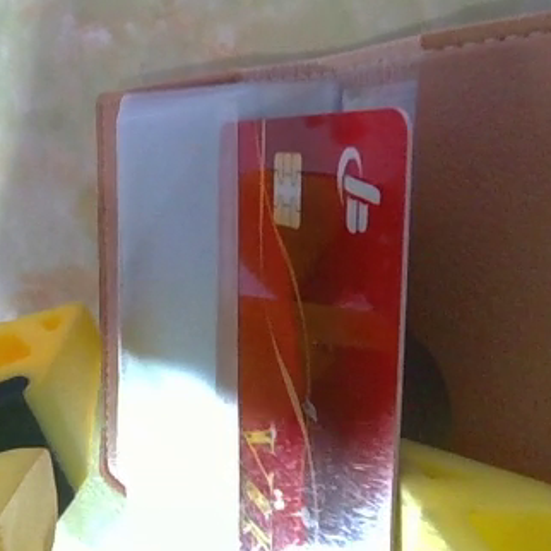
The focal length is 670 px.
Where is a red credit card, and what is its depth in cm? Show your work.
Location: (322, 178)
Edges: (324, 115), (324, 545)
Apparent span = 545 - 115 = 430 px
True span ≈ 5.6 cm
Depth = focal length × true span / apparent span = 670 × 5.6 / 430 = 8.7 cm
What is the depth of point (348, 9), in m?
0.113
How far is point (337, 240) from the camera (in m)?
0.083
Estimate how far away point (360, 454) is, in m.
0.082
